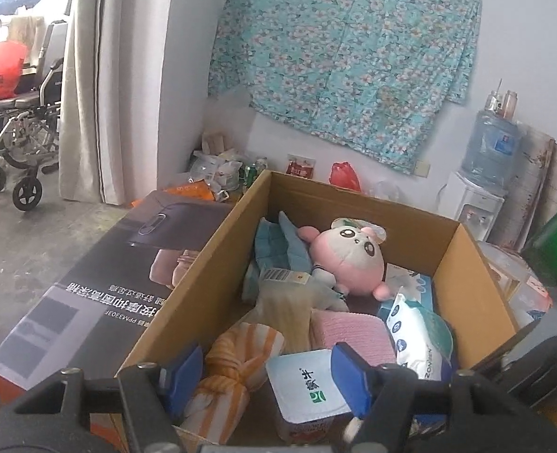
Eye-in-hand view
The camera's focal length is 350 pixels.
What is the direct line distance between the orange striped cloth at (x=232, y=369) and the cardboard box at (x=187, y=295)?
A. 2 inches
B. 8 inches
C. 5 inches
D. 3 inches
D
Which is further into the scene, the wheelchair at (x=13, y=135) or the cardboard box at (x=187, y=295)?
A. the wheelchair
B. the cardboard box
A
Please give distance of the white lidded cup at (x=301, y=387) from the pink plush toy at (x=345, y=260).
A. 17 inches
B. 2 inches
C. 3 inches
D. 8 inches
D
What distance separates the pink knitted cloth at (x=350, y=331) from the camera?
A. 7 inches
B. 2 inches
C. 12 inches
D. 4 inches
C
Tell me the distance from the viewpoint to the white lidded cup at (x=301, y=387).
A. 17 inches
B. 9 inches
C. 62 inches
D. 33 inches
B
If I'm looking through this camera, how far away is the long dark printed carton at (x=113, y=289)?
A. 26 inches
B. 38 inches
C. 17 inches
C
Distance of point (x=316, y=9) from the lens?
A. 129 inches
B. 29 inches
C. 61 inches
C
